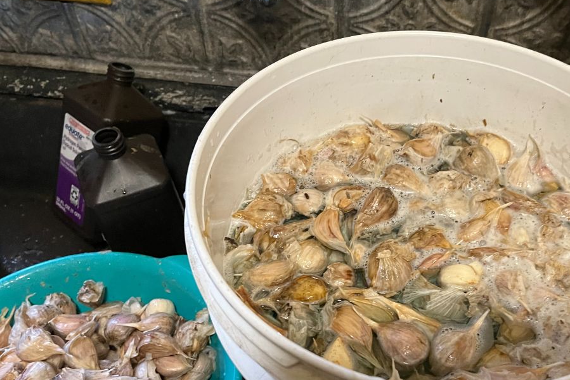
Estimate the actual length of the bottle label located at <68, 169>. A rough figure will do.
10 centimetres

